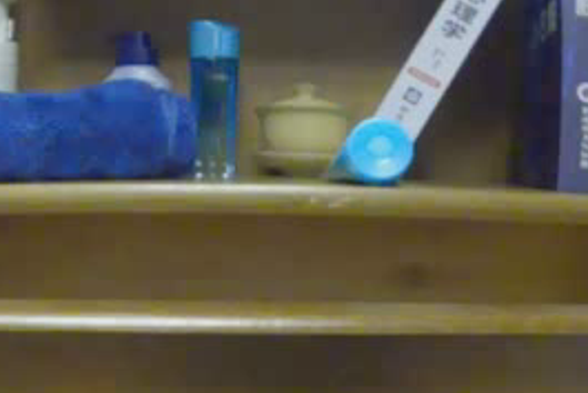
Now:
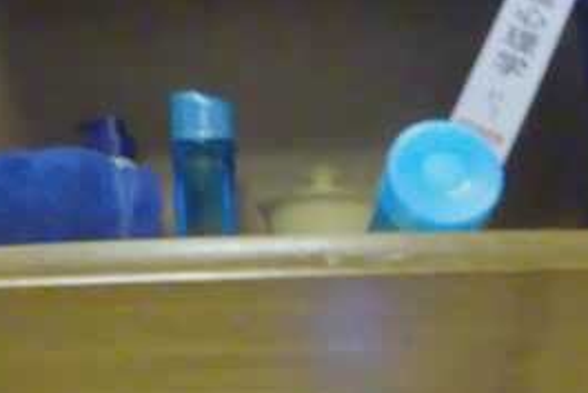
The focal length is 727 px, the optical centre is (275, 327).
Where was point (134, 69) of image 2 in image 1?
out of view
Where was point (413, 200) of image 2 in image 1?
[359, 162]
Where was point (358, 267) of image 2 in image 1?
[326, 204]
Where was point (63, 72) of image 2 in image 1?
out of view
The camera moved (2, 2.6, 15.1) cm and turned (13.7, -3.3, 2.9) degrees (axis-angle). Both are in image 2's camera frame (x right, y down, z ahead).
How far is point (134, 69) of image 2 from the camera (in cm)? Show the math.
Same point in image 1: out of view, so can't triangulate
Depth by eye ≈ 50.2 cm
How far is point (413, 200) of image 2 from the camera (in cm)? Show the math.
Same point in image 1: (359, 162)
Lens distortion: too large to triangulate
Depth by eye ≈ 17.5 cm
